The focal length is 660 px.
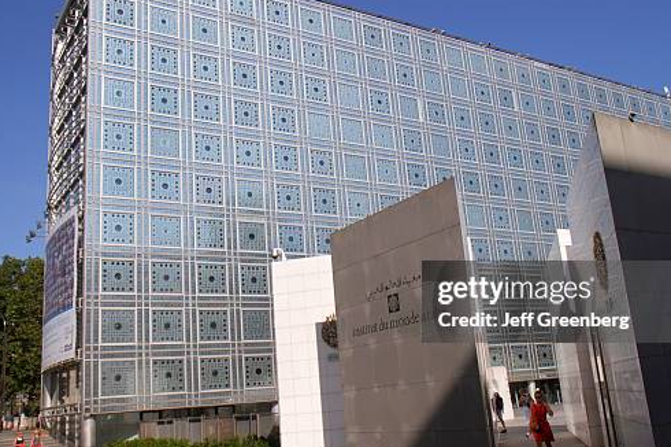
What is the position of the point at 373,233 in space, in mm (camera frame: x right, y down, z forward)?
(1022, 276, 17840)

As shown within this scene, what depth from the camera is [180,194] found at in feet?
131

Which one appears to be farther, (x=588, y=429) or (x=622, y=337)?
(x=588, y=429)

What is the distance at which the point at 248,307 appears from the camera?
40442 millimetres

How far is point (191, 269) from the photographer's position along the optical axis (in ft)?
129

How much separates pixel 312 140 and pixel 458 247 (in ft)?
103

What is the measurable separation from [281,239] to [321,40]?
15.9 metres

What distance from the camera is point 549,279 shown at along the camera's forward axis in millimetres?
20436

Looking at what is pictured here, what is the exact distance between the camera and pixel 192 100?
42.0 m

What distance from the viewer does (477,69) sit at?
55.5 m

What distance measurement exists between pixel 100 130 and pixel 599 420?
3147cm

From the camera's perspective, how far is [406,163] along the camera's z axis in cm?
4902

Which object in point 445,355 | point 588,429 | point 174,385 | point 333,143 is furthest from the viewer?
point 333,143

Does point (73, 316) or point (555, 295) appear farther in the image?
point (73, 316)

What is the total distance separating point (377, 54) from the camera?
167 ft

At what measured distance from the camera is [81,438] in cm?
3557

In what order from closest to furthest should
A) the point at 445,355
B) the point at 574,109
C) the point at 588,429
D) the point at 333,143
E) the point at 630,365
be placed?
the point at 630,365
the point at 445,355
the point at 588,429
the point at 333,143
the point at 574,109

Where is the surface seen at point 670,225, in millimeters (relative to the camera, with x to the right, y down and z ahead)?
(6407, 39, 12493)

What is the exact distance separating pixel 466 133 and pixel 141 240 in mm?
27407

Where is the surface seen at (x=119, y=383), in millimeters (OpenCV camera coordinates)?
(-11690, 8642, 36096)

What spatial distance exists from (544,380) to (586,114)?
2539 cm

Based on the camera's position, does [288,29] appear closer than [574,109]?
Yes

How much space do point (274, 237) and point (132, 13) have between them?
1701cm
